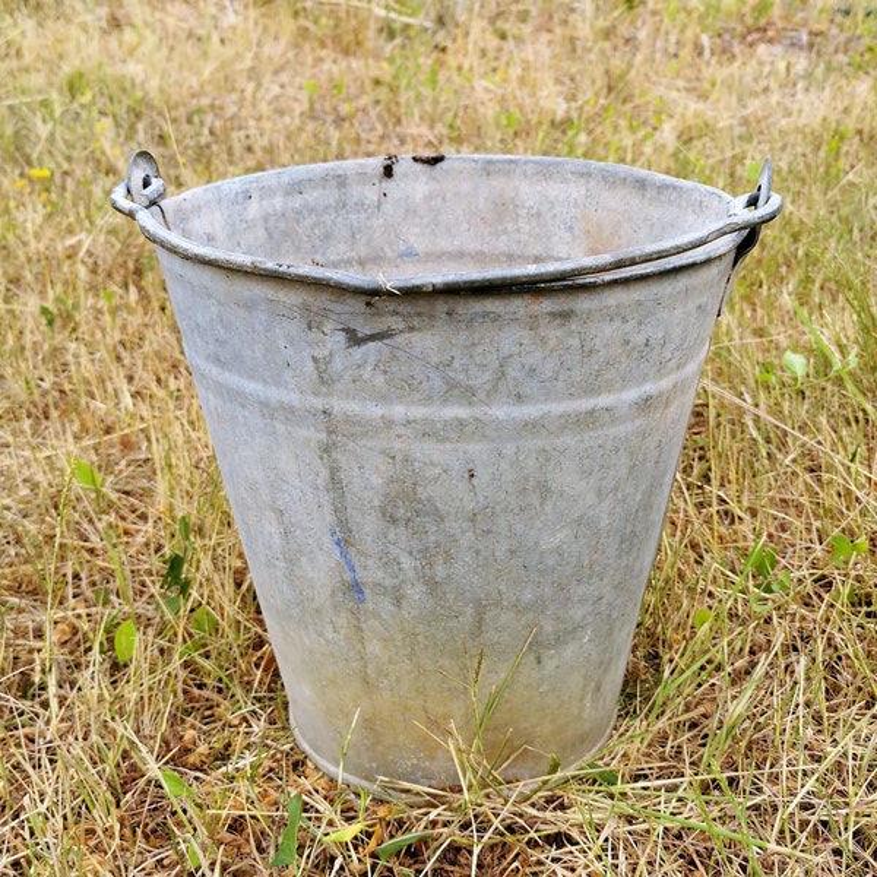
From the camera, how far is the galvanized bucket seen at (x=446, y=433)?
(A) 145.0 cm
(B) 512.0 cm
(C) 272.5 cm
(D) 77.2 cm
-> D
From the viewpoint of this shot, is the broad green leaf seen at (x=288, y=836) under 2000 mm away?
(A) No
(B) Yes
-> B
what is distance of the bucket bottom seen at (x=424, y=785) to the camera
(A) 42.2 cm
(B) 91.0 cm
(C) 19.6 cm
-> B
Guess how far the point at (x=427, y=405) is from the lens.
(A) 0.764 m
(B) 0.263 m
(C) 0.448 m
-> A
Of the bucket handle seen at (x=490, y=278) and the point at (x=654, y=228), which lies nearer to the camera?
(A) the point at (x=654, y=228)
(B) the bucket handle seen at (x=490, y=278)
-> B
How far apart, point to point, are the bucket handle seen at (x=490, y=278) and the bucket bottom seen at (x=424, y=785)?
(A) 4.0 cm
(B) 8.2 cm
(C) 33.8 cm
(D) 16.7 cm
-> C
